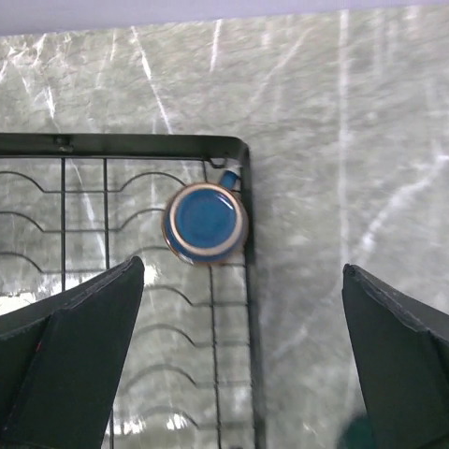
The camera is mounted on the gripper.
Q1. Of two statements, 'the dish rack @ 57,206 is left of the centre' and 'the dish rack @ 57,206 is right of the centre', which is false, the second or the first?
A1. the second

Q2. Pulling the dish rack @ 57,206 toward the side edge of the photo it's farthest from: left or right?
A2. right

